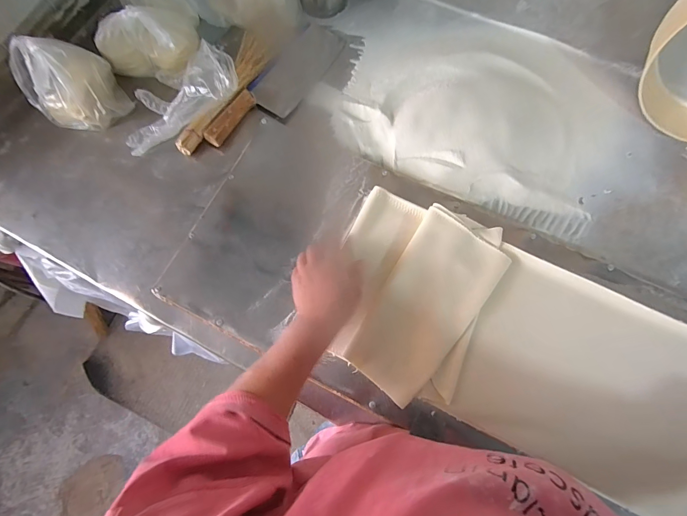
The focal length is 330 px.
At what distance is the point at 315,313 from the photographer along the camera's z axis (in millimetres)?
390

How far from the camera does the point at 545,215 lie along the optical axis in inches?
22.59

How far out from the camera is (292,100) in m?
0.620

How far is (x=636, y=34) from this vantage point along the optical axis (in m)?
0.614

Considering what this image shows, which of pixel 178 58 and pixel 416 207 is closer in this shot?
pixel 416 207

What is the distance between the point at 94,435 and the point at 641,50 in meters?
1.864

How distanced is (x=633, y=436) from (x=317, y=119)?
0.657 metres

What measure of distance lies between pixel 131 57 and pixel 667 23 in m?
0.904

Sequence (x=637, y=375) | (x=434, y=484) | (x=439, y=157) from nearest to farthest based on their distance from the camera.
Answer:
(x=434, y=484)
(x=637, y=375)
(x=439, y=157)

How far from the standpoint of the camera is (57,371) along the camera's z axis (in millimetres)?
1267

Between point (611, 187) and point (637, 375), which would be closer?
point (637, 375)

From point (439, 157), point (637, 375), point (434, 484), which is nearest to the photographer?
point (434, 484)

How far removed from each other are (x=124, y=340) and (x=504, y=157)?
1.377 metres

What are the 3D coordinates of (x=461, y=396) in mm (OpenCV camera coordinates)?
(152, 181, 438)

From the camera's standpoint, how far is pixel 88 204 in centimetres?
57.6

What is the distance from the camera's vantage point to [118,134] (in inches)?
24.46

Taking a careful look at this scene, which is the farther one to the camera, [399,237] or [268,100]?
[268,100]

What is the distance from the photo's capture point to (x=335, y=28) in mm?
683

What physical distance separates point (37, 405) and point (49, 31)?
1.315 meters

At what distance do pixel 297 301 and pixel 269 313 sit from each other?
0.310 feet

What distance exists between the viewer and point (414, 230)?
1.625 feet

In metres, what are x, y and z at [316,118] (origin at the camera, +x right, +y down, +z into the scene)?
(-0.051, -0.252, 0.609)

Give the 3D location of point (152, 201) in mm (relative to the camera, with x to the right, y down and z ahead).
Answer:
(-338, -98, 579)
